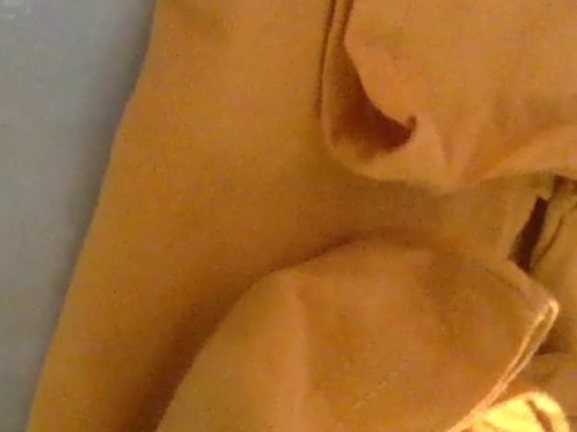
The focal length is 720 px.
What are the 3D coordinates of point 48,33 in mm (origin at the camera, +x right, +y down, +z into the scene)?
(-36, -27, 107)

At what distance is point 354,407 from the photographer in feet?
0.457

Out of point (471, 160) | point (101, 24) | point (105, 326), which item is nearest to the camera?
point (101, 24)

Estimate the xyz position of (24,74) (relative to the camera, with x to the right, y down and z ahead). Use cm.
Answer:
(-4.0, -2.1, 10.8)

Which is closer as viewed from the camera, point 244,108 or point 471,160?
point 244,108

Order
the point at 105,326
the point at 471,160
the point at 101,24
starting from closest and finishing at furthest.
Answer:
the point at 101,24, the point at 105,326, the point at 471,160

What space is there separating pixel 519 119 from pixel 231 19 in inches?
3.09

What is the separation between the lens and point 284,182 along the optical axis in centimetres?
14.5

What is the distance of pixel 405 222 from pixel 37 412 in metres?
0.089

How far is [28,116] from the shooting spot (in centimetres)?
11.0

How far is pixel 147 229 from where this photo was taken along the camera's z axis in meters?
0.129

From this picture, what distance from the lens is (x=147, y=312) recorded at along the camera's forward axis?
0.136 metres

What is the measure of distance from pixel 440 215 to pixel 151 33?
0.085 metres

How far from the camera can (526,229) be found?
0.191 metres

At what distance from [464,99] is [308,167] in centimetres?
3.9

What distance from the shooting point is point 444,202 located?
0.561ft

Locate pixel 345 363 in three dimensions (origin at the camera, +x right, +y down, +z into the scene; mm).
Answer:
(11, 29, 142)

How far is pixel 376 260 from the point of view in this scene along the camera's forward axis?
15.4cm

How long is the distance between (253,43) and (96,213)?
40 millimetres

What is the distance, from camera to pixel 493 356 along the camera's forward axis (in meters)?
0.146

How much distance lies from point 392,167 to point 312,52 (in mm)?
30

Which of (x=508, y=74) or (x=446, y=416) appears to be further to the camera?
(x=508, y=74)

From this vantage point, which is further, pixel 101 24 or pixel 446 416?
pixel 446 416
